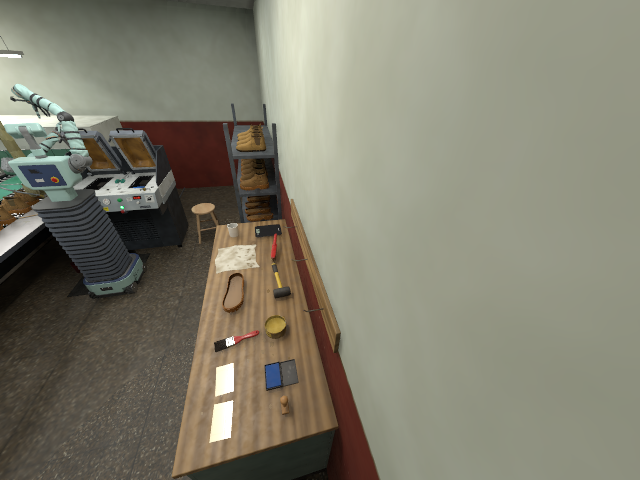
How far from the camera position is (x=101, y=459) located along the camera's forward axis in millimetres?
1460

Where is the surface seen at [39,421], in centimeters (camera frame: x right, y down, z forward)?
(-190.7, 123.4, 160.0)

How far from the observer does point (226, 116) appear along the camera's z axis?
4.158 metres

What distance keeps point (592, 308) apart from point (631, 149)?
3.88 inches

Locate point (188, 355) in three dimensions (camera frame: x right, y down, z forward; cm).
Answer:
(-111.8, 98.2, 200.1)

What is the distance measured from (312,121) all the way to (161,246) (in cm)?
308.1

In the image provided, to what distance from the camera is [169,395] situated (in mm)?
1755

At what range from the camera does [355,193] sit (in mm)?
519

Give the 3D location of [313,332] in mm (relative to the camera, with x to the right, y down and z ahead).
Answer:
(-35, 500, 1272)

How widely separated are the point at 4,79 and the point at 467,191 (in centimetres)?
586.4

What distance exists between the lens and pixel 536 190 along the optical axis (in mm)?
179

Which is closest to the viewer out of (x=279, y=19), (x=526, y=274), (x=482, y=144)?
(x=526, y=274)

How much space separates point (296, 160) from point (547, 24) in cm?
114.5

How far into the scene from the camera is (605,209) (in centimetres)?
14.4

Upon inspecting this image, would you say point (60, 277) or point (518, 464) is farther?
point (60, 277)

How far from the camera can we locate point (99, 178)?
2.704 m

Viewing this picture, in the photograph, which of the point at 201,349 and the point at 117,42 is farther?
the point at 117,42

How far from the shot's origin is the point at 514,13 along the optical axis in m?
0.179

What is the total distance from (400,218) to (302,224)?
3.129 feet

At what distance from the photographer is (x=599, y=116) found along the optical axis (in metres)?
0.142

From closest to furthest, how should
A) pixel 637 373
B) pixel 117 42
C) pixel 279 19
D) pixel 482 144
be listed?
pixel 637 373 < pixel 482 144 < pixel 279 19 < pixel 117 42

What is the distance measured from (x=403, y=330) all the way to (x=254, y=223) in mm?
1917
